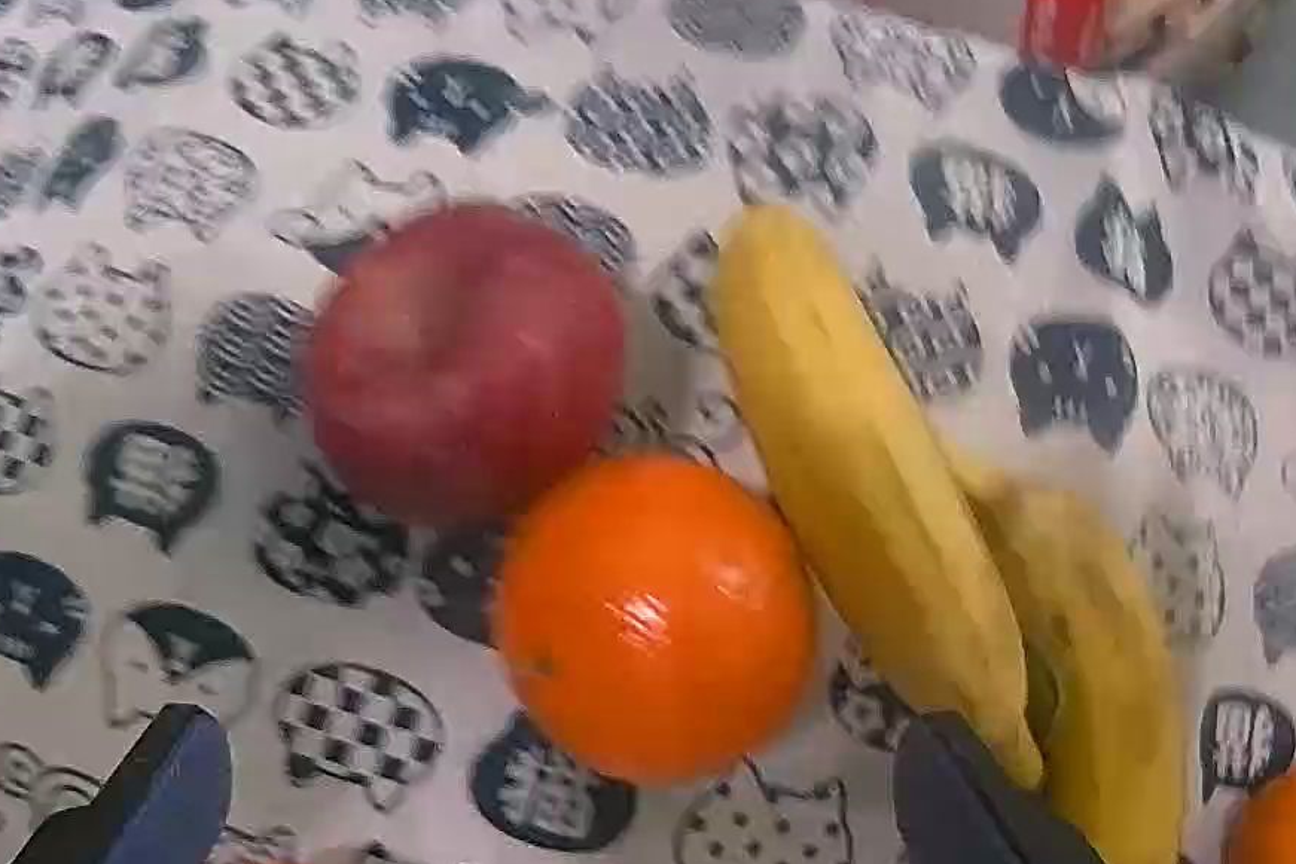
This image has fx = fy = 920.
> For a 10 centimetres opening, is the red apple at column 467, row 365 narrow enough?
yes
